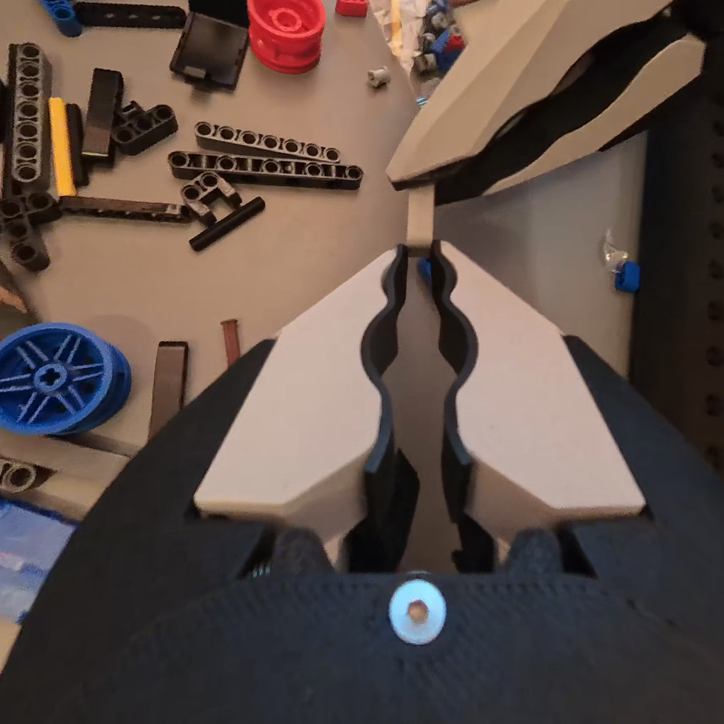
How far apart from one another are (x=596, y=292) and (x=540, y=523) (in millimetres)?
170

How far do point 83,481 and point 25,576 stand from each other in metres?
0.025

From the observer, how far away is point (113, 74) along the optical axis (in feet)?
0.546

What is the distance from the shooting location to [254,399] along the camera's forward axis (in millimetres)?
85

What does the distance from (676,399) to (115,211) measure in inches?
8.91

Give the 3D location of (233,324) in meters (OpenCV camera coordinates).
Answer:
(-0.043, -0.015, 0.165)

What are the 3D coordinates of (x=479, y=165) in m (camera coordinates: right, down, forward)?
(0.038, -0.063, 0.134)

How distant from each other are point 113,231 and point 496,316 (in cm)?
14.0

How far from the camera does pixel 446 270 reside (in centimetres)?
11.5

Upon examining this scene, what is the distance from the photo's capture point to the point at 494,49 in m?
0.100

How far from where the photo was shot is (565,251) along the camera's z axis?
20.0cm

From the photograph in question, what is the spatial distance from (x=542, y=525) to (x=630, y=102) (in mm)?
134

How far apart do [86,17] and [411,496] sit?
218 millimetres

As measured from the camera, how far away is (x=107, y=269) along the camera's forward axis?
16.5 cm

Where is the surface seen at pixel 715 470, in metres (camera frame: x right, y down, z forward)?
(0.143, 0.043, 0.172)

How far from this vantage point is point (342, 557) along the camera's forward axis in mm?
163

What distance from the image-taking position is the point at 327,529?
7.4 centimetres

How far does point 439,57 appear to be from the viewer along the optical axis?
197mm
